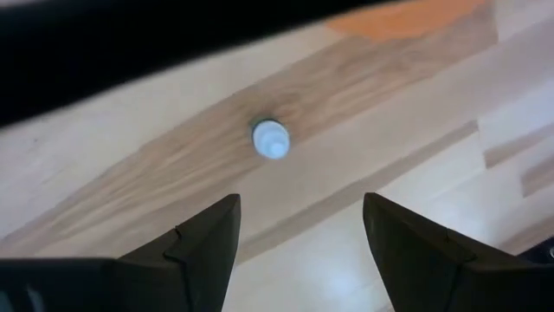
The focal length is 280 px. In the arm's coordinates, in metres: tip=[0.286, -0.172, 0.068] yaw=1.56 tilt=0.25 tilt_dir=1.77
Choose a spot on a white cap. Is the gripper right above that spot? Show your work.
White cap: pixel (270, 134)
Going straight down, the gripper lands at: (266, 155)
Offset right in the image: about -0.005 m
Offset up in the image: about 0.021 m
Image right, in the arm's axes = (cos(yaw), sin(yaw)) = (cos(1.56), sin(1.56)) = (0.011, 1.000)
Image up, in the arm's axes = (-sin(yaw), cos(yaw)) = (-1.000, 0.011)
Move = offset right * image right + offset up * image up = -0.005 * (0.011, 1.000) + 0.021 * (-1.000, 0.011) = (-0.021, -0.005) m
New position = tip + move = (0.286, -0.172) + (-0.021, -0.005) = (0.265, -0.177) m
Length of the move = sqrt((-0.021)^2 + (-0.005)^2) = 0.022 m
Lined up (within 0.02 m)? 0.022 >= 0.02, so no
